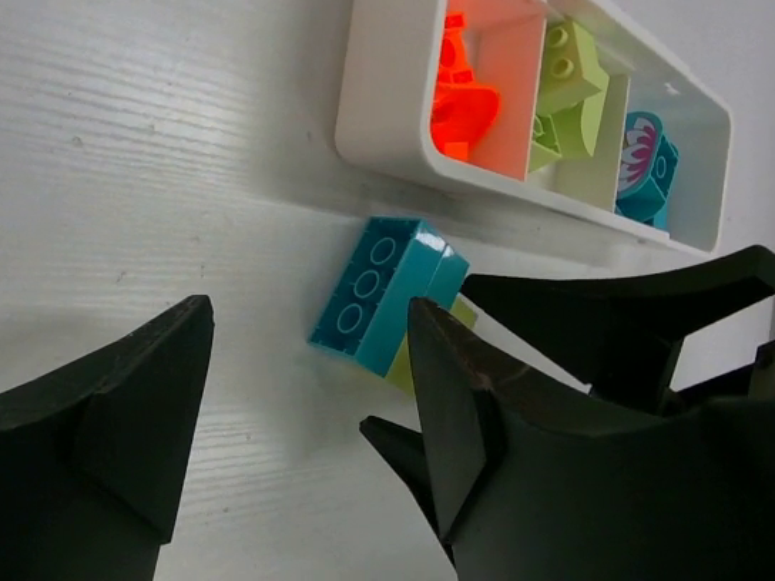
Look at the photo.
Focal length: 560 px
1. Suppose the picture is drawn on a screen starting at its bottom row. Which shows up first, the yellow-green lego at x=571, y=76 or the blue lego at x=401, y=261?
The blue lego
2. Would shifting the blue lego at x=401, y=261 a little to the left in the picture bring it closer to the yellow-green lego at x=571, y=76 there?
No
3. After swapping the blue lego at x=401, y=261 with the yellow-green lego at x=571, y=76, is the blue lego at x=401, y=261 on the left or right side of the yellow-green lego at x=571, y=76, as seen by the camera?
Right
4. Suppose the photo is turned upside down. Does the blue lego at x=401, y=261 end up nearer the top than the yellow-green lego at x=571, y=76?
Yes
